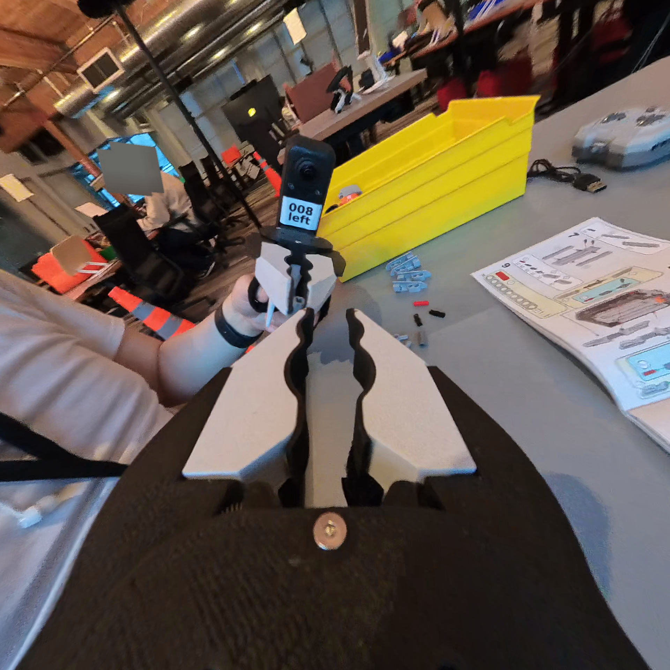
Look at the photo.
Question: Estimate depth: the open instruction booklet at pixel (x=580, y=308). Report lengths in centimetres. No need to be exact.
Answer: 21 cm

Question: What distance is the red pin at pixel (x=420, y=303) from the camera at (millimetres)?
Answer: 304 mm

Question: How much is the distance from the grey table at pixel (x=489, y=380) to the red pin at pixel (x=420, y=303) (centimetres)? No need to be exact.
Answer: 12 cm

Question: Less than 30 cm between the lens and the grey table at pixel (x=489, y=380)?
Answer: yes

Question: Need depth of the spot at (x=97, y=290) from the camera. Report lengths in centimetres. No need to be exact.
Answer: 214 cm

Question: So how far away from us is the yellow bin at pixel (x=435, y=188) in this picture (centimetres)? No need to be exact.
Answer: 34 cm

